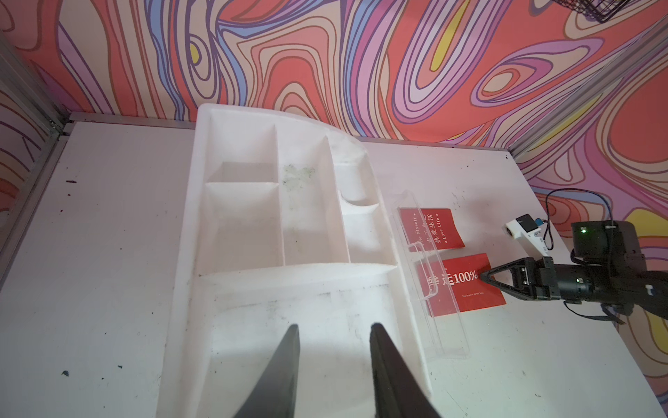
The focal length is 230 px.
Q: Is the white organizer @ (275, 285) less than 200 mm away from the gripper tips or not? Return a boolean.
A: true
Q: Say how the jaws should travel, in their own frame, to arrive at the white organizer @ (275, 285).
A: left by 49 mm, then down by 52 mm, then forward by 80 mm
